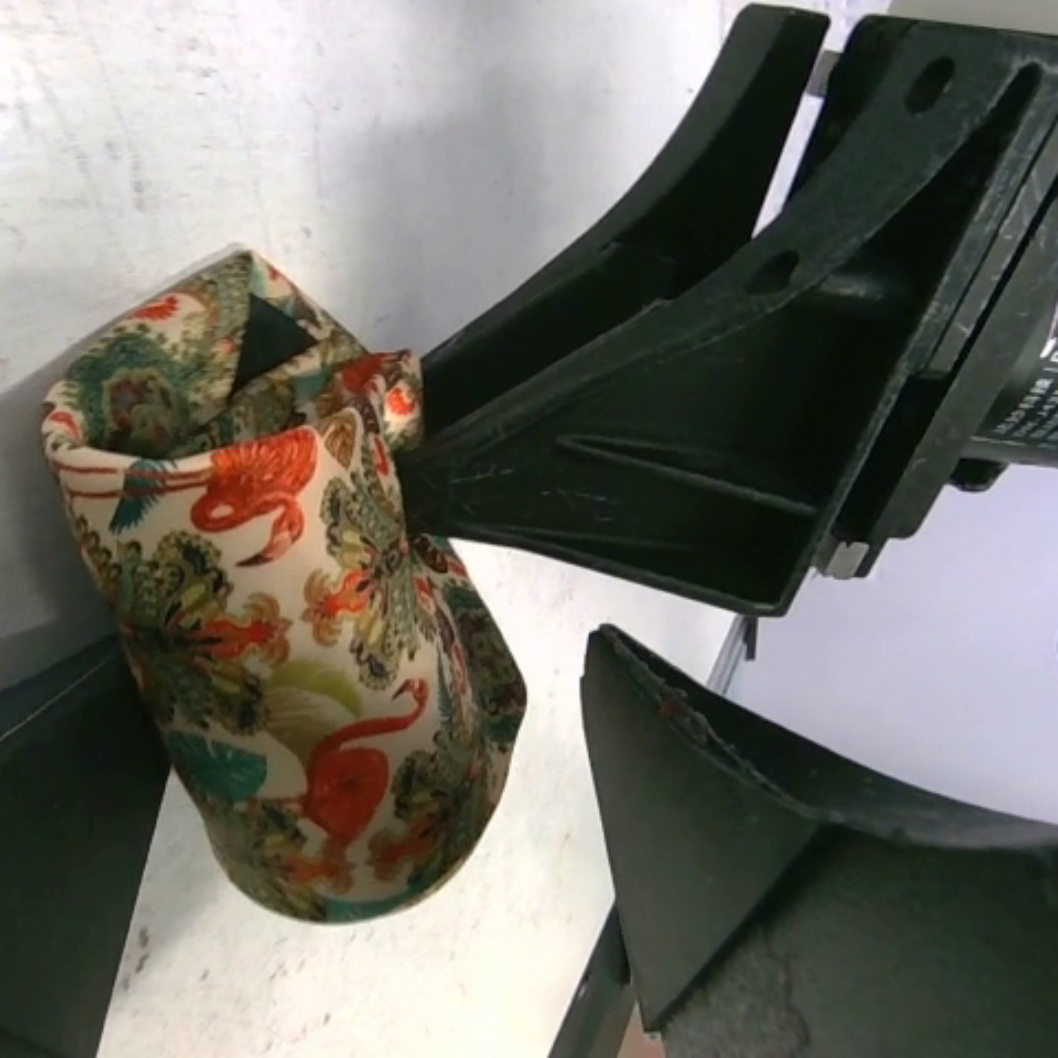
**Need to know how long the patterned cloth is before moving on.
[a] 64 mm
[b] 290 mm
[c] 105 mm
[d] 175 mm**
[c]

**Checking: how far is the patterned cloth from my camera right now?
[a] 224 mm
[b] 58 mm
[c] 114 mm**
[c]

